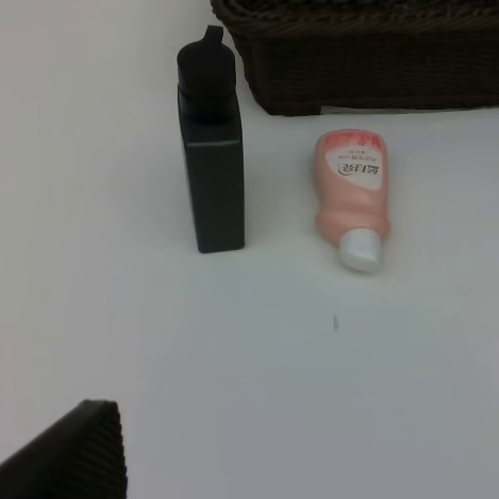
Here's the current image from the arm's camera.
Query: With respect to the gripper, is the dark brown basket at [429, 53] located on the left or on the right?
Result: I'm going with right.
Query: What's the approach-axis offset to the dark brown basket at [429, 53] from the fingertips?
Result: Around 0.405 metres to go.
